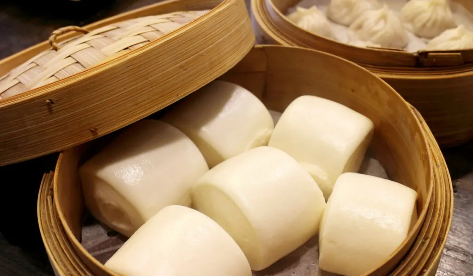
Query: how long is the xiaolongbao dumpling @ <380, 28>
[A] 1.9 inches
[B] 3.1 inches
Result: A
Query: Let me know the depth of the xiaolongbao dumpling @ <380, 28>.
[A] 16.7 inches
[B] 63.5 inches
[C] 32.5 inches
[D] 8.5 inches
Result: A
